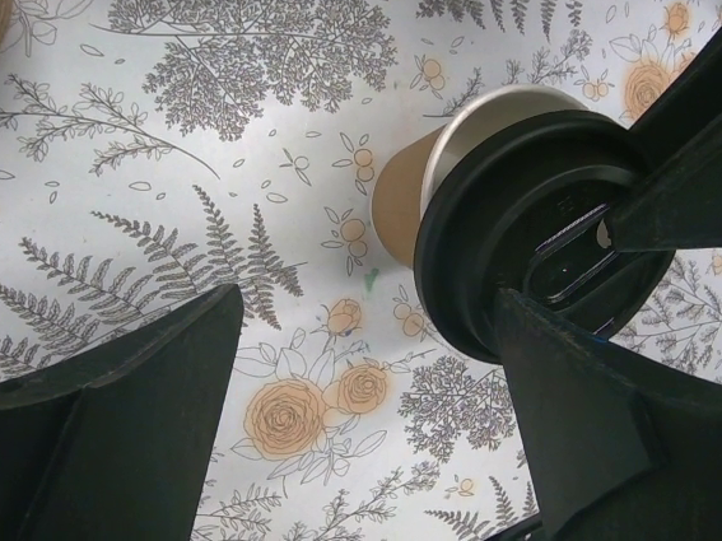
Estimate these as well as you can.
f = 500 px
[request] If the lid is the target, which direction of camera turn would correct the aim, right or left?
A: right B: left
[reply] A
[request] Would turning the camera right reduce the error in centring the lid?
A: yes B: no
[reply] A
